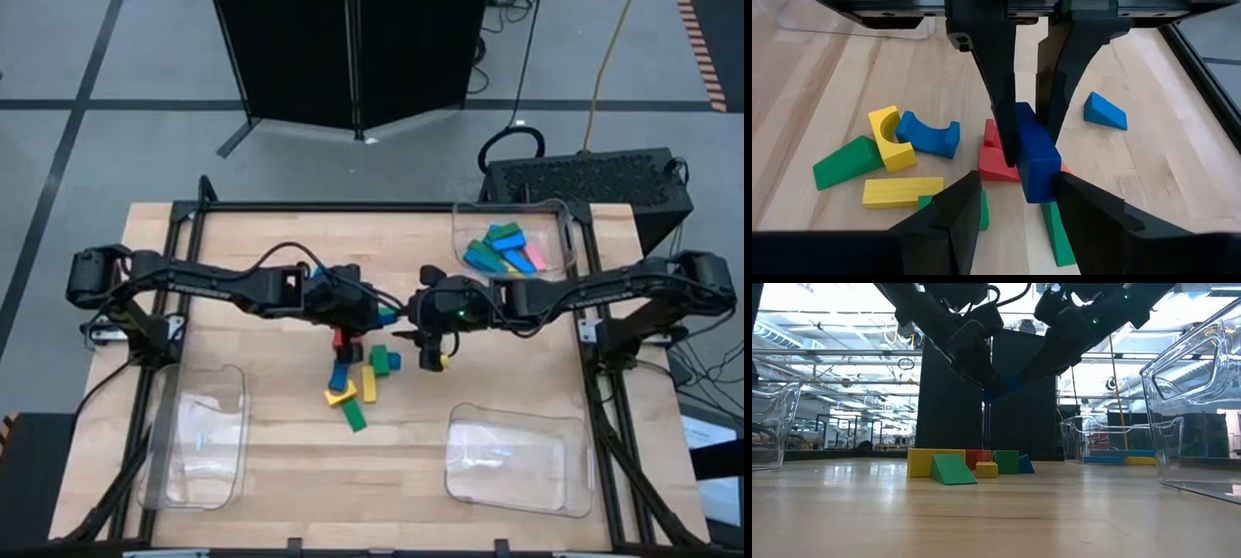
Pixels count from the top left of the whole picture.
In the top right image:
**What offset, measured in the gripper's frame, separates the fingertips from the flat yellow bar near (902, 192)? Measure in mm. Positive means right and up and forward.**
[-99, -71, 100]

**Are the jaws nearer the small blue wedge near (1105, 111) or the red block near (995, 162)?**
red block

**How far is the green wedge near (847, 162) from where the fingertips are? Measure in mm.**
204

